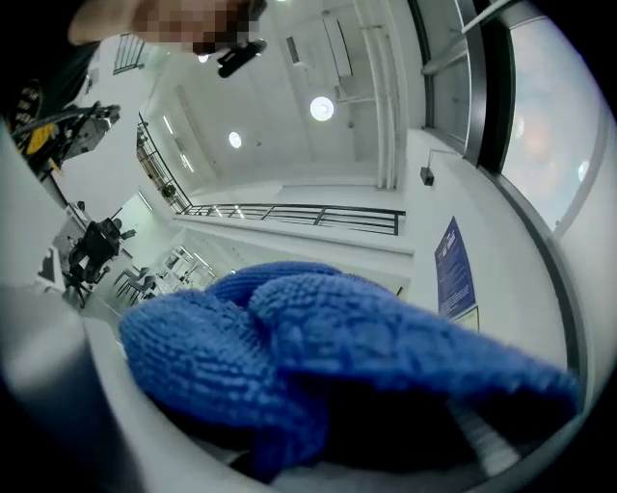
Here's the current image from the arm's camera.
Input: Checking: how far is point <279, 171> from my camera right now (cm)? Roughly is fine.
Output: 434
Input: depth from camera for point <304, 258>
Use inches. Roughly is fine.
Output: 72
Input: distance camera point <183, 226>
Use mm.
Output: 3510
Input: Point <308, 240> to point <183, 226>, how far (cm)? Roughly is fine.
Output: 403
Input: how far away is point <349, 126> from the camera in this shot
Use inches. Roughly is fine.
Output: 117
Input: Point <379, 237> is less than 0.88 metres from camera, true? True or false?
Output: false
